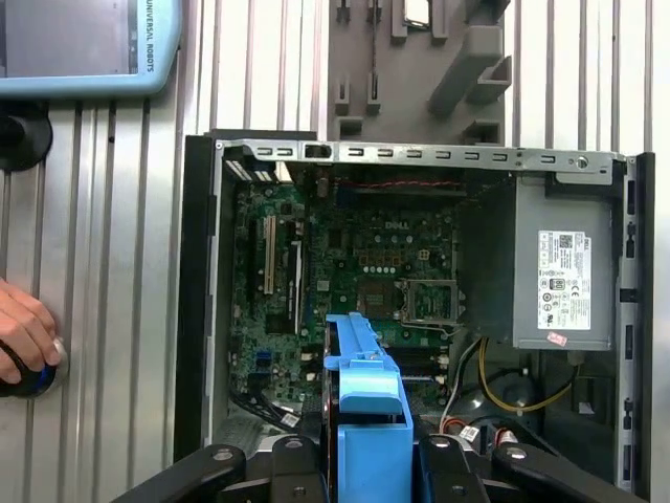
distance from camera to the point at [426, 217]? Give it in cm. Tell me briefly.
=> The depth of the point at [426, 217] is 46.8 cm.
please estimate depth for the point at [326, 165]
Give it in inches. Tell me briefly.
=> Measured from the camera, the point at [326, 165] is 12.9 in away.
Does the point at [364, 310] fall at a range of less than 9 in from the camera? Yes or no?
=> No
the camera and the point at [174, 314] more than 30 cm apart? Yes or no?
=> Yes
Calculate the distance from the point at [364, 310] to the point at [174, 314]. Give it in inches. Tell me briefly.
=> The point at [364, 310] and the point at [174, 314] sit about 8.7 in from each other.
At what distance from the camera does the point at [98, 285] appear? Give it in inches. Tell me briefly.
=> The point at [98, 285] sits 19.0 in from the camera.
